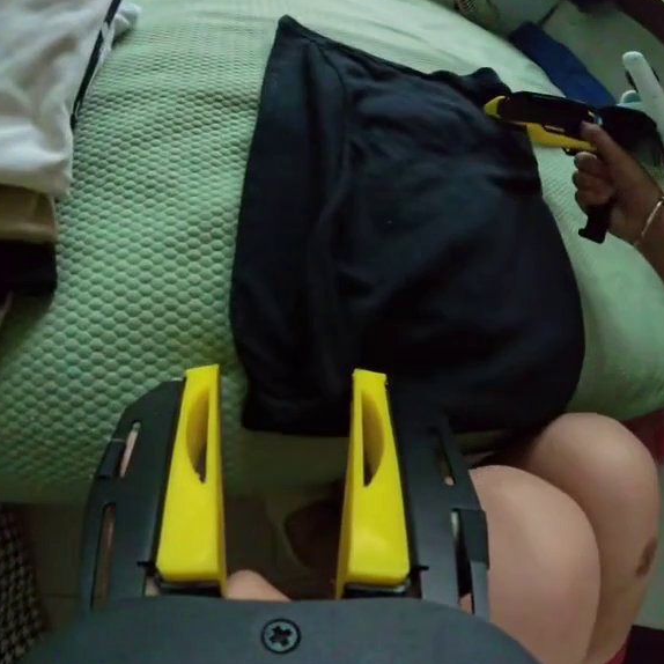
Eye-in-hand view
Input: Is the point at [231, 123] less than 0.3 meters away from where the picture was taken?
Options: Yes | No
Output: Yes
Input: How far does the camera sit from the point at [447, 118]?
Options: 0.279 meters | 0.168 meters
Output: 0.168 meters
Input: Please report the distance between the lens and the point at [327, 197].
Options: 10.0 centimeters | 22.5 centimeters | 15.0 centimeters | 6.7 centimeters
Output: 15.0 centimeters
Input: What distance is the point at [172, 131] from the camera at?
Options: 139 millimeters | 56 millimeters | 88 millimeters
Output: 139 millimeters
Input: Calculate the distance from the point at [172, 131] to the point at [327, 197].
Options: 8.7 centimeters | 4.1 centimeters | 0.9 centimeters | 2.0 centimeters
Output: 8.7 centimeters
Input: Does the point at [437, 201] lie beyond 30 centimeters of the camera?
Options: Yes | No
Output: No
